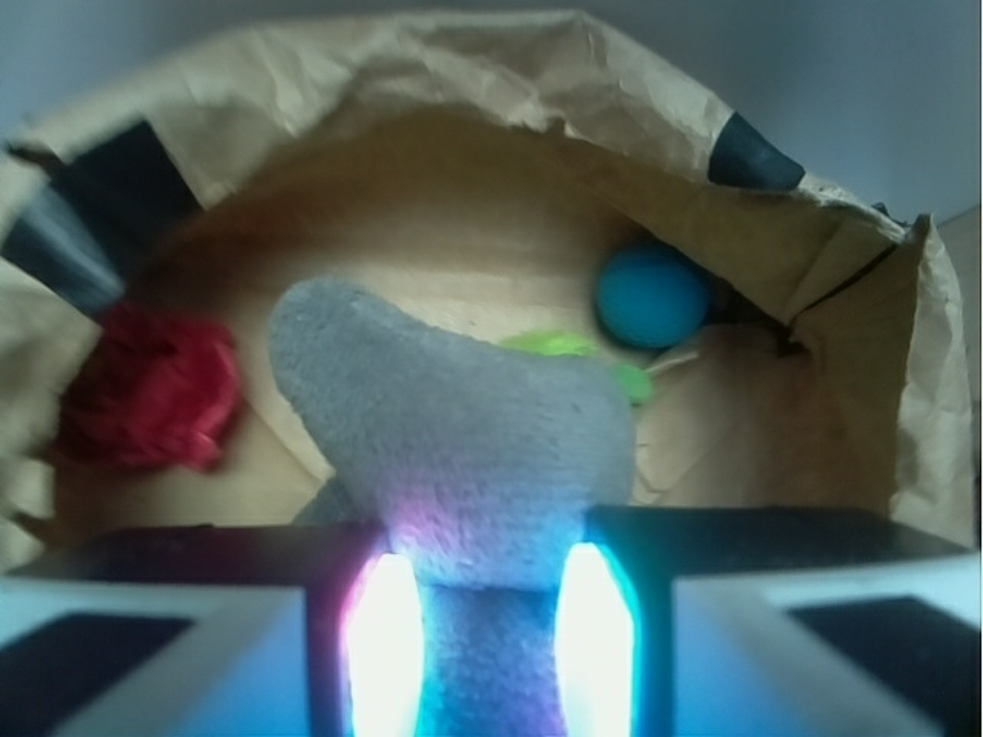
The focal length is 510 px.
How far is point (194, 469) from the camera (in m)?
0.180
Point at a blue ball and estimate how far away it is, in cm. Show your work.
Position in the image: (655, 297)
Edges: (604, 268), (696, 329)
Apparent span = sqrt((696 - 604)^2 + (329 - 268)^2) = 110 px
True span ≈ 4.0 cm
Depth = focal length * true span / apparent span = 510 * 4.0 / 110 = 18.5 cm
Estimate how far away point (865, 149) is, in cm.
21.6
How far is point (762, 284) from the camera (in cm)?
14.6
